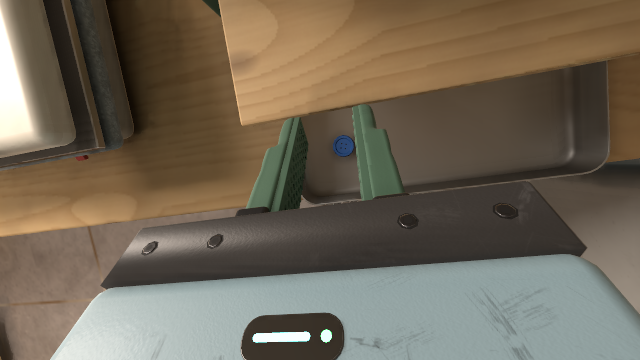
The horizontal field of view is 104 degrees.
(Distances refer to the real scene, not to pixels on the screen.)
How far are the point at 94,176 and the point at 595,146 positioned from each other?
0.580 metres

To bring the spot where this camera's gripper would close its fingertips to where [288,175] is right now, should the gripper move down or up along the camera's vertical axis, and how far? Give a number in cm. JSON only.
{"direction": "down", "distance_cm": 3.0}

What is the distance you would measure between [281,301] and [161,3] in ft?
1.293

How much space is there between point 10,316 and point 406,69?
2.682 m

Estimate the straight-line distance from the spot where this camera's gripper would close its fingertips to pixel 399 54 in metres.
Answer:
0.060

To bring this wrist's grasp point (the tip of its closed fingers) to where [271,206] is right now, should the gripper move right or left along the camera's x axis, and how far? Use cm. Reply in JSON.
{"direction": "left", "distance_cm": 2.3}

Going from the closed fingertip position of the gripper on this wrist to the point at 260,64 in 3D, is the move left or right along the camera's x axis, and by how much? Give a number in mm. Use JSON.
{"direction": "left", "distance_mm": 44}

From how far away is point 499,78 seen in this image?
144 mm

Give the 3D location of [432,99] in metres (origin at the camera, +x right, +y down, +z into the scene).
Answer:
(0.120, -0.086, 0.267)

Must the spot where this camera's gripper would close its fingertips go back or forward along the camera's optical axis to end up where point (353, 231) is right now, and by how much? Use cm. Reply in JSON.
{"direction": "back", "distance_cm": 8.9}

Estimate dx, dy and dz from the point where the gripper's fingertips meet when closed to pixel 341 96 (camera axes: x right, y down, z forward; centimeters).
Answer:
(0.8, -2.1, 0.9)

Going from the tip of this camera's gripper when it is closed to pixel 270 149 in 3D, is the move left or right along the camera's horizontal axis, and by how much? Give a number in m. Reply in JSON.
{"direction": "left", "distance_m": 0.030}

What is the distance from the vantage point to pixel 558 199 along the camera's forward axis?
18.23 inches

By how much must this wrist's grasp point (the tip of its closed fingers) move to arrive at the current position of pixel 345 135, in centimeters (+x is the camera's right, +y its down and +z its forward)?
(2.3, -1.8, 13.3)

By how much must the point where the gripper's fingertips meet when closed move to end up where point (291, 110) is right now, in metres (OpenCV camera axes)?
(-0.024, -0.014, 0.016)

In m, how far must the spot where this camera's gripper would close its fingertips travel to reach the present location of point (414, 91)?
0.056

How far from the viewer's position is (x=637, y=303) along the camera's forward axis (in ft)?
1.105

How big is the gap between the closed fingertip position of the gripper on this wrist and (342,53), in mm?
48

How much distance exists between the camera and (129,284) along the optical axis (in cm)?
6.4

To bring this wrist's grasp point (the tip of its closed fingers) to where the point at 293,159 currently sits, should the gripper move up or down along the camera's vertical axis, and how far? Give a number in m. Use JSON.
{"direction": "down", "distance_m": 0.022}
